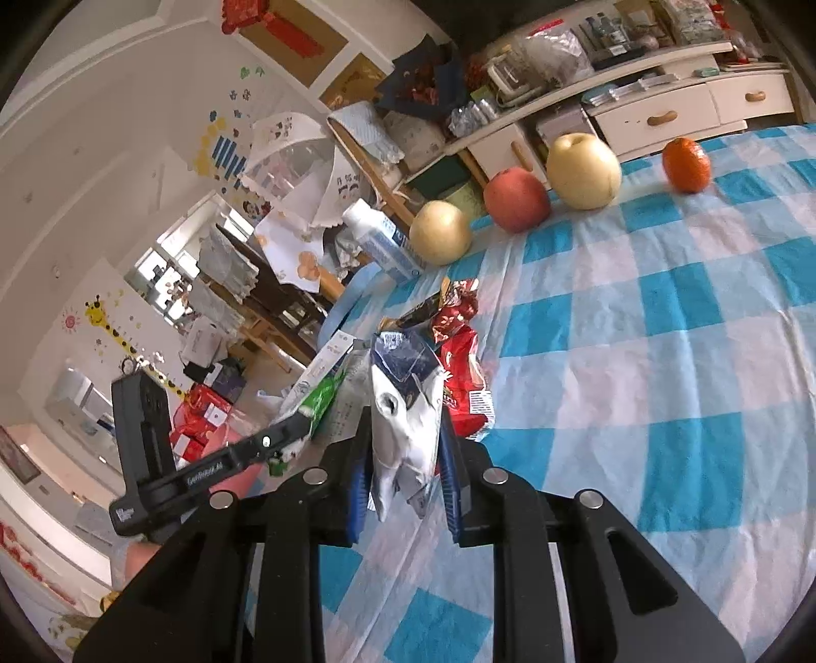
depth from camera for the red wrapper at (465, 394)
21.1 centimetres
depth from camera for the bottle at (372, 229)
39.9 centimetres
Could you tell me the width of the bottle at (372, 229)?
5.3 centimetres
